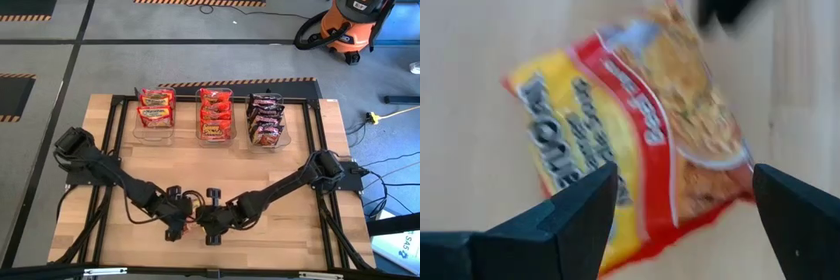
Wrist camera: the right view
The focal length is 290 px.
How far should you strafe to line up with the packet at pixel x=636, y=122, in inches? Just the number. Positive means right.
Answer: -0.8
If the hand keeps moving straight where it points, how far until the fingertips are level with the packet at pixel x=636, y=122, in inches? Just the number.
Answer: 1.9
